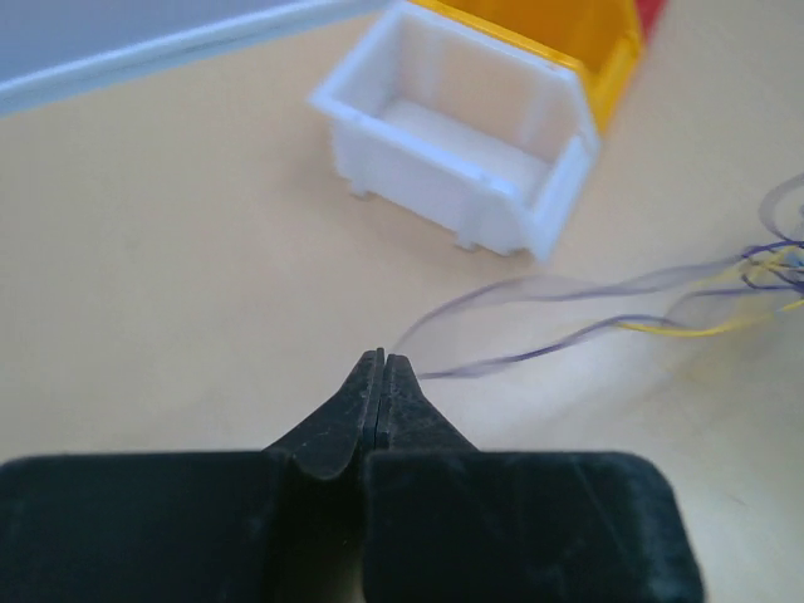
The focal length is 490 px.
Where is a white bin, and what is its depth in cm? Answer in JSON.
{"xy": [427, 189], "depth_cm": 33.2}
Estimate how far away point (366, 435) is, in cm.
8.5
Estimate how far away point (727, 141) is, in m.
0.425
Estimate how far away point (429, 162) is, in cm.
30.0
